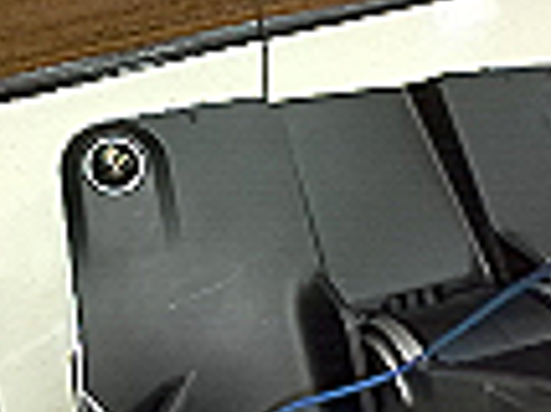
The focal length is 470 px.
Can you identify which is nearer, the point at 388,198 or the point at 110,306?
the point at 110,306

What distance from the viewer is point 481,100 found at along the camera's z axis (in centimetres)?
54.9

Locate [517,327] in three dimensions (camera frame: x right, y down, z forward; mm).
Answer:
(189, 95, 376)

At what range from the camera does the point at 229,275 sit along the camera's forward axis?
0.435m

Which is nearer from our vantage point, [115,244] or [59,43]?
[115,244]

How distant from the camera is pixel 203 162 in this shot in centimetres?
45.8

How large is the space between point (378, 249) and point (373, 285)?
4.0 cm

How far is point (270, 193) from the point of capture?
1.517ft

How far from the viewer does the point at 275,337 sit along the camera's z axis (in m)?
0.428

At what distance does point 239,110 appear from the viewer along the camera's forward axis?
478 mm

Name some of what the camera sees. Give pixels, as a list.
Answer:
- blue cable [476,311]

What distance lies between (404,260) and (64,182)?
1.136 feet

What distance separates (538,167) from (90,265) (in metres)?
0.490

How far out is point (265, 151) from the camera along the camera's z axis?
473 millimetres

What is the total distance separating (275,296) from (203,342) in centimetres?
7.7

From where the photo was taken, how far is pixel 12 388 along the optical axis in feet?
2.010

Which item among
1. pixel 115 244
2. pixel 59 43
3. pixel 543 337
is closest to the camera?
pixel 543 337

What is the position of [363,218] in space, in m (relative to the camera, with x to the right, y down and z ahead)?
(0.093, 0.014, 0.505)
